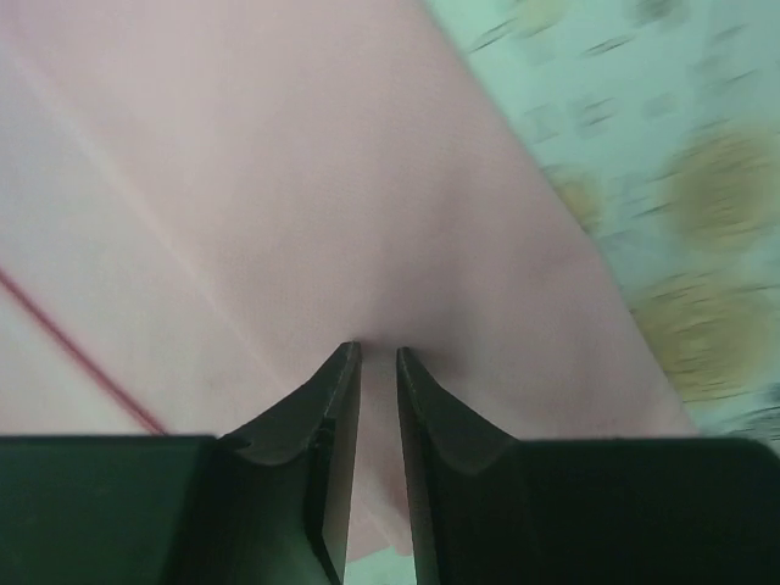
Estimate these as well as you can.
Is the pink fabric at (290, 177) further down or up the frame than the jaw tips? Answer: up
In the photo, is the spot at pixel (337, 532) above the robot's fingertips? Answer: no
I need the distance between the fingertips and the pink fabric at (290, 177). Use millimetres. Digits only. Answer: 59
